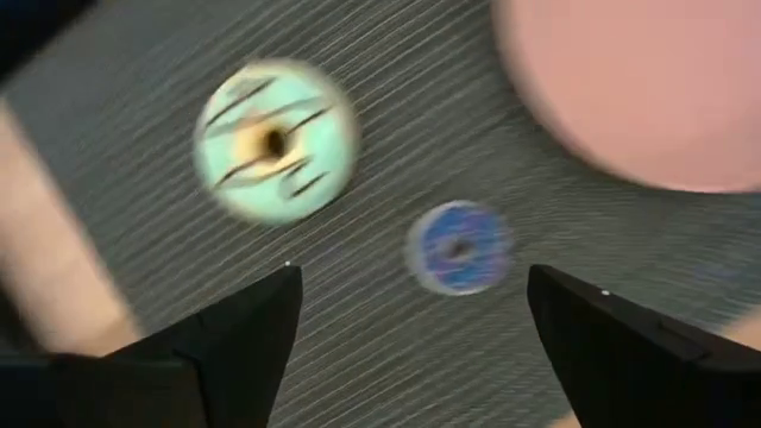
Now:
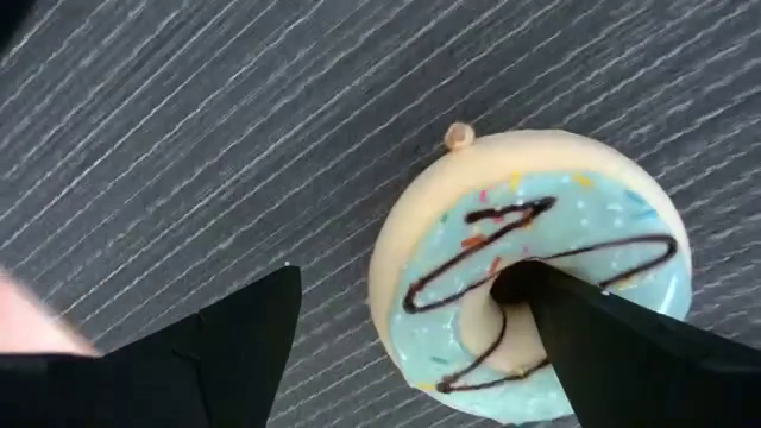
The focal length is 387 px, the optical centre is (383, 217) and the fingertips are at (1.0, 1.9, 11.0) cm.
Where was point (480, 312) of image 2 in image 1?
[248, 144]
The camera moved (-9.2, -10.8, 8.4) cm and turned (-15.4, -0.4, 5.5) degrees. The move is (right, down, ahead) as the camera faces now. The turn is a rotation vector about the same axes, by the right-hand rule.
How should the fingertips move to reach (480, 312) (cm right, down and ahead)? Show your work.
Match in image 1: (248, 144)
Lens distortion: small
Corrected for the turn = (248, 144) rotated by (15.4, 0.4, -5.5) degrees = (227, 43)
Shift in y = 43 - 312 = -269 px
Pixels from centre = 43 - 217 = -174 px
Depth = (focal length · move down - pixels from centre · move ahead) / shift = (387 · (-10.8) - (-174) · 8.4) / (-269) = (-4179.6 - (-1461.6)) / (-269) = -2718 / (-269) = 10.1 cm
Right of the camera = (x - centre x) · depth / focal length = (480 - 383) · 10.1 / 387 = 2.5 cm
Down from the camera = (y - centre y) · depth / focal length = (312 - 217) · 10.1 / 387 = 2.5 cm
From the fingertips = (right, down, depth) - fingertips = (2.5, 2.5, 10.1) - (1.0, 1.9, 11.0) = (1.5, 0.6, -0.9) cm
Between the fingers? yes
